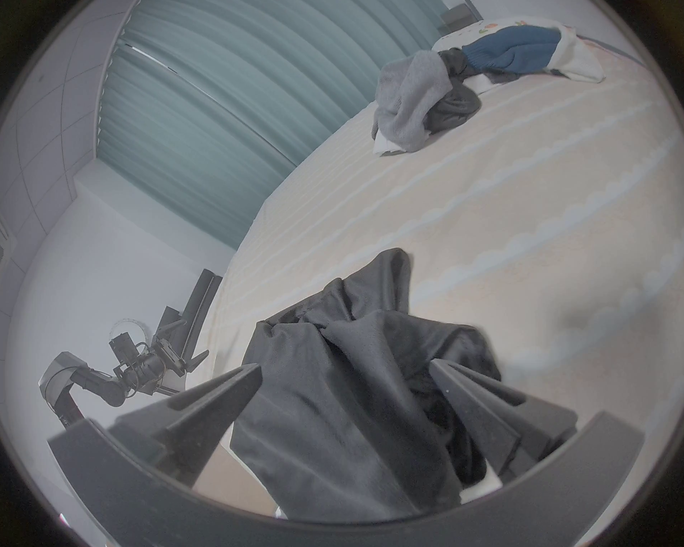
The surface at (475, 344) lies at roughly 9 cm from the camera.
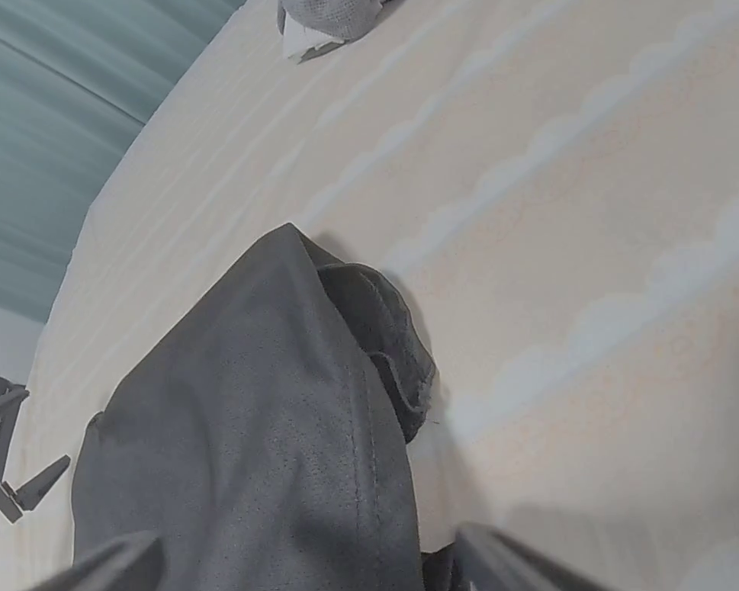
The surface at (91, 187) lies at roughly 148 cm from the camera.
